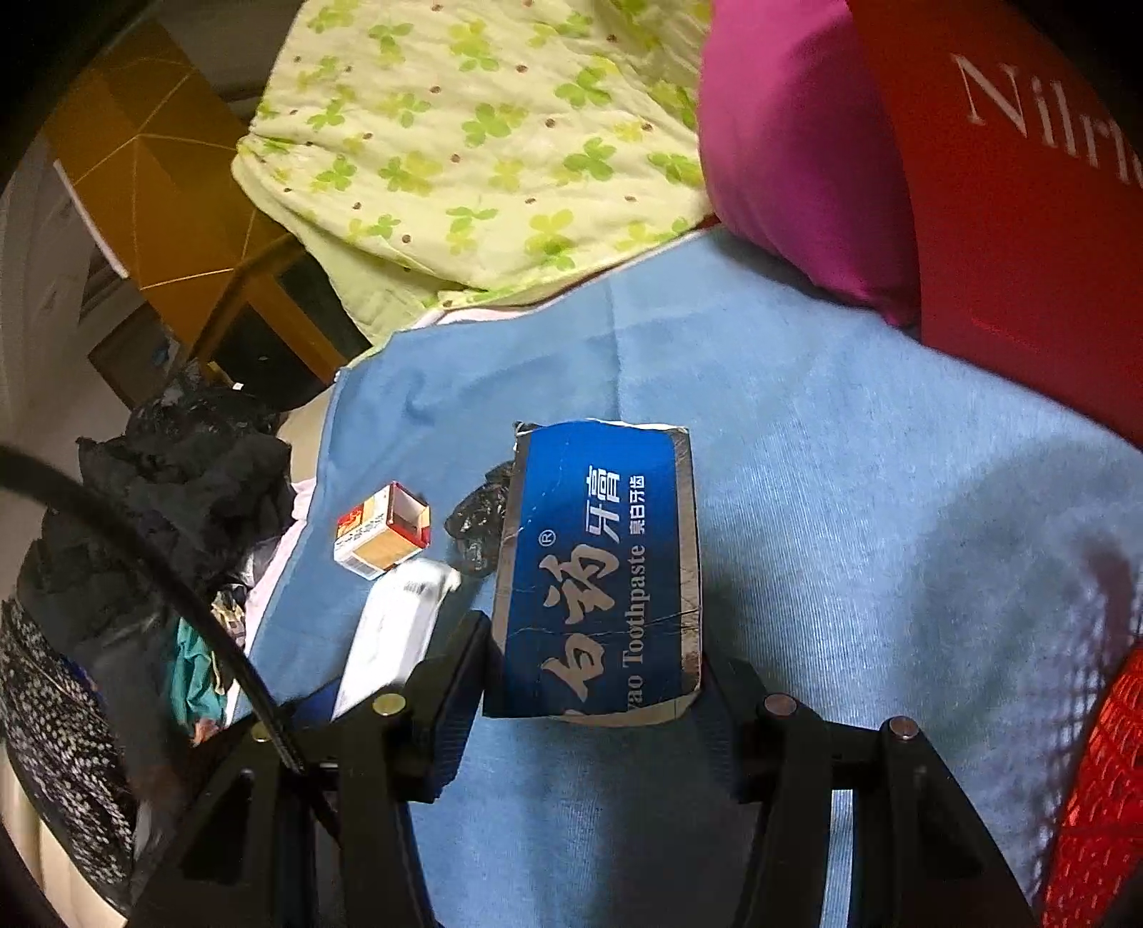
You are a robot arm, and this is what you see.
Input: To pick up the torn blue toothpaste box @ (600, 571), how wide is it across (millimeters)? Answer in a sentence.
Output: Edge to edge, the torn blue toothpaste box @ (600, 571) spans 55 millimeters.
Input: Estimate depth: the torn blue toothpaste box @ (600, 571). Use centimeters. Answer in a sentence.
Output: From the lens, the torn blue toothpaste box @ (600, 571) is about 11.3 centimeters away.
